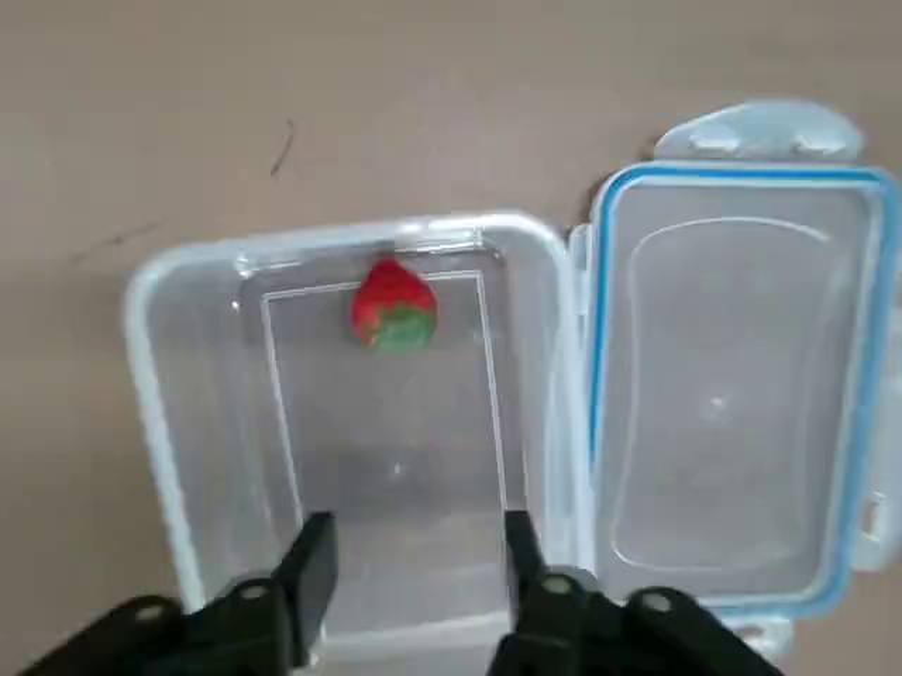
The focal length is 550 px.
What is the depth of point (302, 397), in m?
0.225
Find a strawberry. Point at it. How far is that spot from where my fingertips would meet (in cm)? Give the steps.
Where the fingertips would meet: at (422, 531), depth ≈ 15.6 cm
Strawberry: at (392, 302), depth ≈ 18.9 cm
Ahead = object depth - fingertip depth = 18.9 - 15.6 = 3.3 cm
Right of the fingertips ≈ -1.2 cm
Down from the fingertips ≈ -6.8 cm
Distance = sqrt(ahead^2 + right^2 + down^2) = sqrt(3.3^2 + (-1.2)^2 + (-6.8)^2) = 7.7 cm
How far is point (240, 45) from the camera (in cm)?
20.0
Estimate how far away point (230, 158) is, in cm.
20.7
